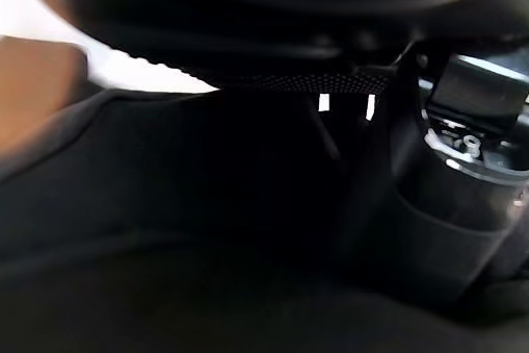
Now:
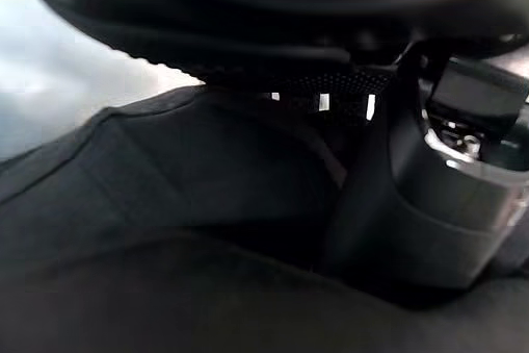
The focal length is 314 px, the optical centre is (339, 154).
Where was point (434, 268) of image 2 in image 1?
on the gripper
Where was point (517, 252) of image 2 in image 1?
on the gripper
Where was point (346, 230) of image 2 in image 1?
on the gripper
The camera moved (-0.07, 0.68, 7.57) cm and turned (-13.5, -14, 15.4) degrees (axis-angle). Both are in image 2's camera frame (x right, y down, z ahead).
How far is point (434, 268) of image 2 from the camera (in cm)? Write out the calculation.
In image 1: it moves with the camera, so can't triangulate
Depth ≈ 6.7 cm
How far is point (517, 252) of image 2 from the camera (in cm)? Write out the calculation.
In image 1: it moves with the camera, so can't triangulate
Depth ≈ 7.8 cm
